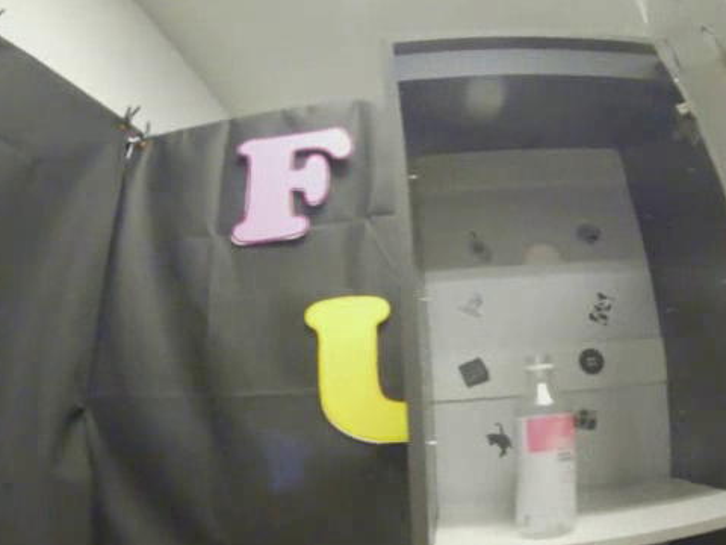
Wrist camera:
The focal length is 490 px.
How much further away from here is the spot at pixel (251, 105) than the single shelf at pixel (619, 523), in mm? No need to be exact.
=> Measured from the camera, the spot at pixel (251, 105) sits behind the single shelf at pixel (619, 523) by 2888 millimetres.
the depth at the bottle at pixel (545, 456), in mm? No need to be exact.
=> The bottle at pixel (545, 456) has a depth from the camera of 431 millimetres.
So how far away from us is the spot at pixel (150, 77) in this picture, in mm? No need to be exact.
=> The distance from the camera to the spot at pixel (150, 77) is 2349 millimetres.
